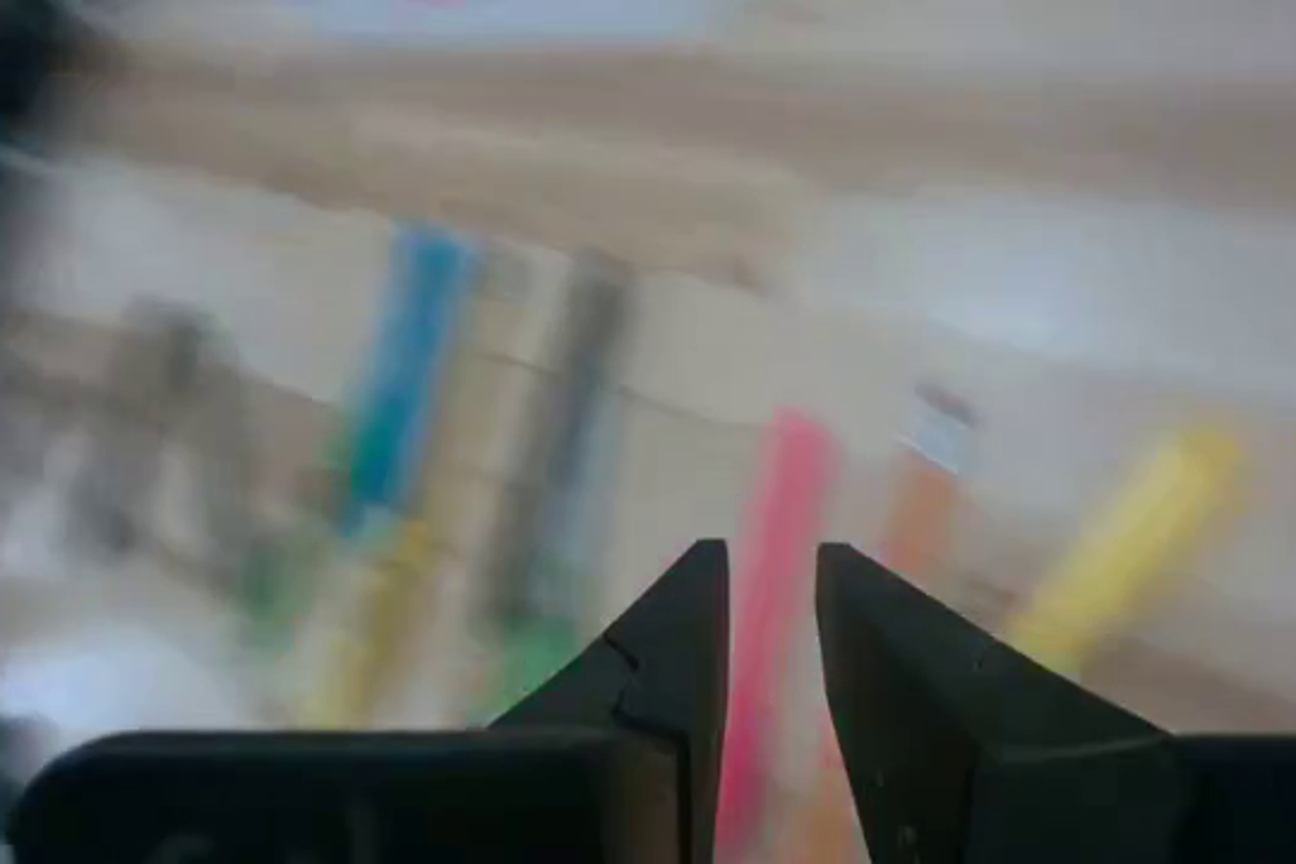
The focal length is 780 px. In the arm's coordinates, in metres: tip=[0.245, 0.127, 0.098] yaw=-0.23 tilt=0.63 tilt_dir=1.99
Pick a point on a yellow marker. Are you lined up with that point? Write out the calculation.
Yellow marker: at (1136, 541)
Spot straight below the gripper: (910, 554)
Error right in the picture ≈ 0.058 m
Error up in the picture ≈ 0.003 m
Picture right, in the arm's axes = (cos(yaw), sin(yaw)) = (cos(-0.23), sin(-0.23)) = (0.974, -0.228)
Picture up, in the arm's axes = (-sin(yaw), cos(yaw)) = (0.228, 0.974)
Move = error right × picture right + error up × picture up = 0.058 × (0.974, -0.228) + 0.003 × (0.228, 0.974) = (0.057, -0.010) m
Goal = tip + move = (0.245, 0.127) + (0.057, -0.010) = (0.302, 0.117) m
Length of the move = √(0.057² + (-0.010)²) = 0.058 m
Lined up (within 0.02 m)? 0.058 ≥ 0.02, so no
